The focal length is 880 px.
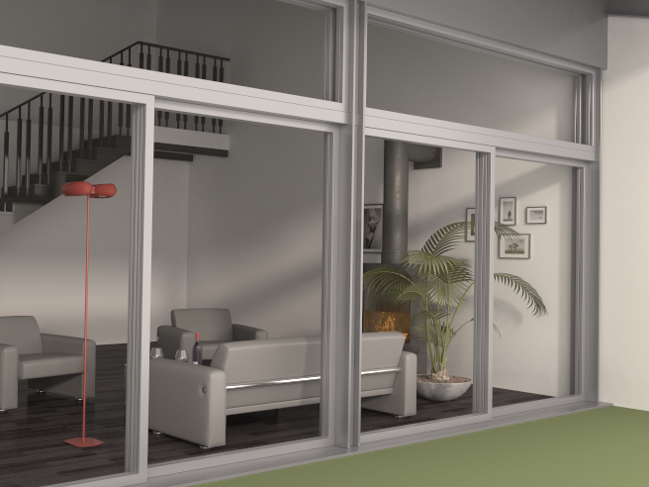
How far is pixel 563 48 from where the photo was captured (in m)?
7.72

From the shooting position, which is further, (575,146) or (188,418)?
(575,146)

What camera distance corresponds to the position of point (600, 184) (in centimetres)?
814

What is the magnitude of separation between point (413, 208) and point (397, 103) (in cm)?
124

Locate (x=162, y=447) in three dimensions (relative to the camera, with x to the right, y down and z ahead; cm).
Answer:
(-109, 138, 589)

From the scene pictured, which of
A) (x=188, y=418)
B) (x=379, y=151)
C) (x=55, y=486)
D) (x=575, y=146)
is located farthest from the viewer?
(x=379, y=151)

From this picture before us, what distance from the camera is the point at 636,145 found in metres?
8.00

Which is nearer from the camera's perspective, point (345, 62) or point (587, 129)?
point (345, 62)

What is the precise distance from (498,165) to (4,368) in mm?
5169

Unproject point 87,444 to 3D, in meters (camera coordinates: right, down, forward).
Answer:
(-1.60, 1.36, 5.87)

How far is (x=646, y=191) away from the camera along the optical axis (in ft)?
26.0

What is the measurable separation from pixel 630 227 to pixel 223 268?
20.1ft

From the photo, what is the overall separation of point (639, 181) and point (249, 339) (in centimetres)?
404

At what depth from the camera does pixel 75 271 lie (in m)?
11.9

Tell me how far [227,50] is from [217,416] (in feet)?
25.5

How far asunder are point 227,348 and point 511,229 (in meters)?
4.04

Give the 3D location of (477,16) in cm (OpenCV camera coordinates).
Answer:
(119, -177, 689)

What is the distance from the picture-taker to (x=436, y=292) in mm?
9636

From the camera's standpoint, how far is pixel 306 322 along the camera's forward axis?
1117cm

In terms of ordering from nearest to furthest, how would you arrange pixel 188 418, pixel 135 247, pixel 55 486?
1. pixel 55 486
2. pixel 135 247
3. pixel 188 418

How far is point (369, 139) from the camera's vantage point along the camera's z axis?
1041 cm

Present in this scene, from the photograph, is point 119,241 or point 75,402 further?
point 119,241

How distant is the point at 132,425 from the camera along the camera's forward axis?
4.95 metres
